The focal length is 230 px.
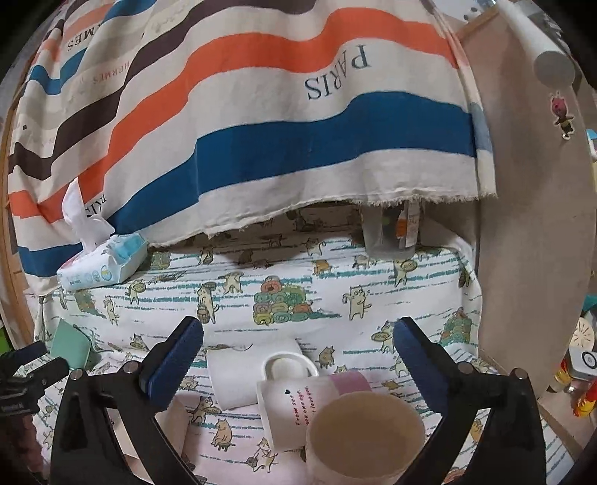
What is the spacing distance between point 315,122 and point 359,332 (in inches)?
11.52

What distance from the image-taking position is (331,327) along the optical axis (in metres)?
0.293

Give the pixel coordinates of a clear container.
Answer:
[390,239]

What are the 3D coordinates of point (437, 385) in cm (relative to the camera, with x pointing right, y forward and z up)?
(5.1, 6.1, -4.9)

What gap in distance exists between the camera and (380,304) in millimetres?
292

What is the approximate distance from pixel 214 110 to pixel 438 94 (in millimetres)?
254

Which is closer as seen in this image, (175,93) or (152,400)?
(152,400)

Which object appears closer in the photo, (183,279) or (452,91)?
(452,91)

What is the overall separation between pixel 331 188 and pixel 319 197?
0.77 inches

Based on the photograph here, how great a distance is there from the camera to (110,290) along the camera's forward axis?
11.21 inches

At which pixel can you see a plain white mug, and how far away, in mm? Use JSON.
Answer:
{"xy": [239, 369], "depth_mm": 221}

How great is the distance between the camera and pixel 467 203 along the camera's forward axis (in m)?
0.278

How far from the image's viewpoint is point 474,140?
0.199 metres

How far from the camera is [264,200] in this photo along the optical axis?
0.244m

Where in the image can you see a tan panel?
[534, 224]

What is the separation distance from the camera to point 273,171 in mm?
243

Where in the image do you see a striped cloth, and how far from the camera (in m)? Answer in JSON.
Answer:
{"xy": [261, 131], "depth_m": 0.225}

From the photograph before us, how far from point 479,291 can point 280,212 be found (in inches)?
12.23

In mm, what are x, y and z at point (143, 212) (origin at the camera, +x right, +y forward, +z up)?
(-261, 319, 66)

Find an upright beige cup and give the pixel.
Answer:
(366, 433)

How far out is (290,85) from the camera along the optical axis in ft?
0.783

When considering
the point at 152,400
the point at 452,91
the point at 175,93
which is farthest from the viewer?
the point at 175,93
